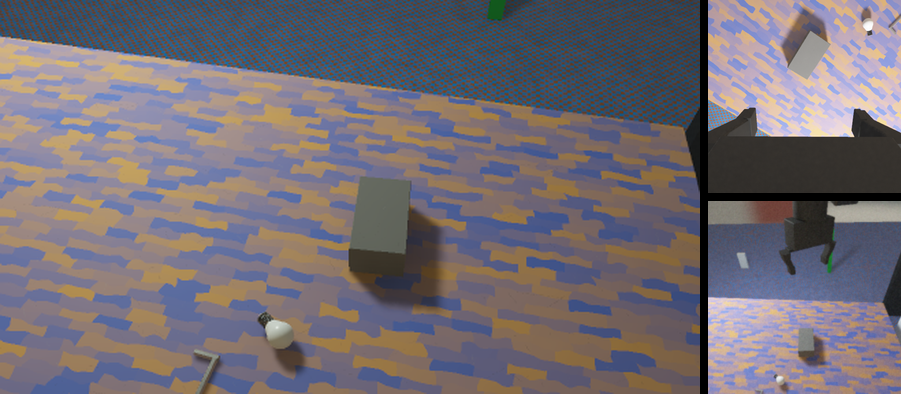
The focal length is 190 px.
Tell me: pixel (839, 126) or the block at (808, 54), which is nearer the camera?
The block at (808, 54)
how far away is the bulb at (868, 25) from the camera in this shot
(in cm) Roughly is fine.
42 cm
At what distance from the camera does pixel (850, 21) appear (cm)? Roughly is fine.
43 cm
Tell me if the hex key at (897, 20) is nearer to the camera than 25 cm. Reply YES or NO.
NO
